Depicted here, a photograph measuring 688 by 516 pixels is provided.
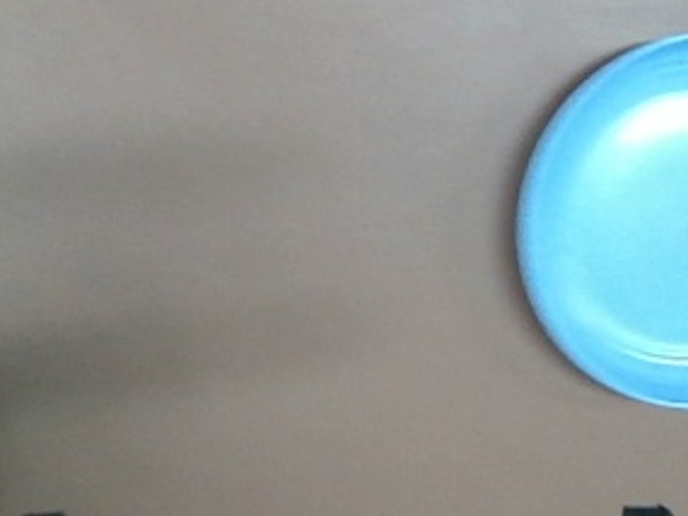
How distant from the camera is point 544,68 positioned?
470 millimetres

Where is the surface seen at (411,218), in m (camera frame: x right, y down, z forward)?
(0.036, -0.021, 0.484)

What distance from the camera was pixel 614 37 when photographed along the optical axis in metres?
0.468

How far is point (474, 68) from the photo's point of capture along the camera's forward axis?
46.9 centimetres

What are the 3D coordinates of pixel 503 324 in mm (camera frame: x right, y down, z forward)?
(85, 35, 497)

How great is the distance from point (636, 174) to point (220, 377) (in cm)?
24.1

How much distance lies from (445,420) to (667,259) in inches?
5.76

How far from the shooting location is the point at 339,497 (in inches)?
20.22

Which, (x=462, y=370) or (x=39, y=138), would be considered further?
(x=462, y=370)

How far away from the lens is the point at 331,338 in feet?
1.626

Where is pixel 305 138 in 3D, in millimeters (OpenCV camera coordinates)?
(-19, -61, 474)

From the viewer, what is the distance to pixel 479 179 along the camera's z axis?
1.577ft

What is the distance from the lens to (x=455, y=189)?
1.580ft

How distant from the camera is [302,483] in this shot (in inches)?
20.13

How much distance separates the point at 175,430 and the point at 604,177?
26.0 cm

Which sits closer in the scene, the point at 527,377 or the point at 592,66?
the point at 592,66

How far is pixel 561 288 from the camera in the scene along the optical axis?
479mm

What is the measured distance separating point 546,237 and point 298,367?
0.146 metres

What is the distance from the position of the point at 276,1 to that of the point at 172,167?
9.8 centimetres

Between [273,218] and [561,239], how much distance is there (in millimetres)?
148

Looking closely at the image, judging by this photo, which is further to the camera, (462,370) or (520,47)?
(462,370)
